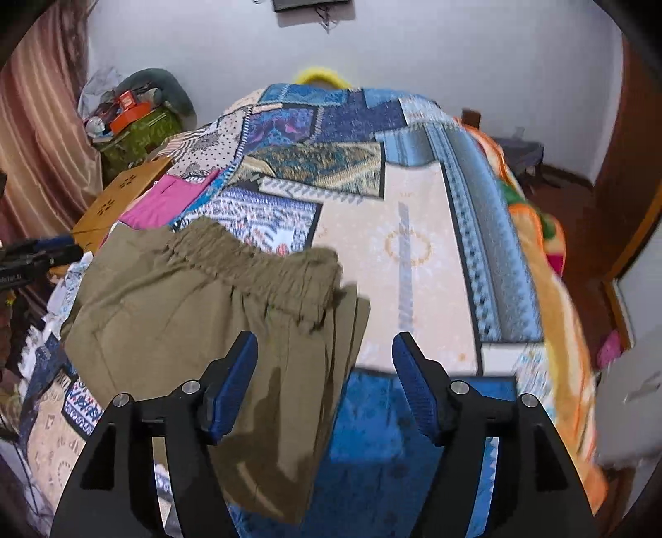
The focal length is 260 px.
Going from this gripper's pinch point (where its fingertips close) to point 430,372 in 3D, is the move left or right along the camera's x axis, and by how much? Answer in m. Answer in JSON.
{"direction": "right", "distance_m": 0.036}

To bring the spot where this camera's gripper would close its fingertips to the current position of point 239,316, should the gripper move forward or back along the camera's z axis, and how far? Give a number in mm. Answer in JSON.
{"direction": "forward", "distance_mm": 46}

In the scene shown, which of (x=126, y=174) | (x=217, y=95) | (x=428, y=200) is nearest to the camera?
(x=428, y=200)

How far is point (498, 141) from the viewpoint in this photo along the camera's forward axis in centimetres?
104.9

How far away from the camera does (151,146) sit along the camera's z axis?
100.9 cm

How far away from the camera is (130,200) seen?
22.28 inches

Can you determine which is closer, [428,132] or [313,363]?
[313,363]

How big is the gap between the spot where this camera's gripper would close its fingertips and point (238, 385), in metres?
0.056

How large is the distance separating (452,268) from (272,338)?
0.195 meters

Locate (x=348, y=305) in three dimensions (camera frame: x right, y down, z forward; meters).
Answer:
(0.020, 0.024, 0.201)

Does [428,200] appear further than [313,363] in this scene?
Yes

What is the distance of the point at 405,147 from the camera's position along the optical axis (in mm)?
387

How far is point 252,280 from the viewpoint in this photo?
0.194 metres

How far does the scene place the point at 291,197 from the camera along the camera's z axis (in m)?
0.308

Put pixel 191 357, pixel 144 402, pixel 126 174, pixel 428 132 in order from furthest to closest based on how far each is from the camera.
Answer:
pixel 126 174, pixel 428 132, pixel 191 357, pixel 144 402

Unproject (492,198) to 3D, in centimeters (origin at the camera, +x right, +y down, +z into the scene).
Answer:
(23.1, -10.5, 28.2)

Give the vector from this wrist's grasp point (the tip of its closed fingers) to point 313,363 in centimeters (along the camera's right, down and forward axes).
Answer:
(-0.8, 2.2, 3.4)

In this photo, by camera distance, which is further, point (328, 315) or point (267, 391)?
point (328, 315)

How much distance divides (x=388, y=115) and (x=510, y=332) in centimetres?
48.0

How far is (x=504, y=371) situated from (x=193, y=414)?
0.227m

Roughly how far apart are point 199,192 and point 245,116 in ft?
1.137

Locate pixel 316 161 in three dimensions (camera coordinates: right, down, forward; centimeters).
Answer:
(-1.0, -16.7, 35.0)

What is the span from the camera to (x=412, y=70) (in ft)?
3.293

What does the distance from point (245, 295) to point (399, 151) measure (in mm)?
354

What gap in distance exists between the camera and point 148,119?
1072 mm

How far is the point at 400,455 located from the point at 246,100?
862 millimetres

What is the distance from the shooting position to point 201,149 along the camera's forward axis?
564 mm
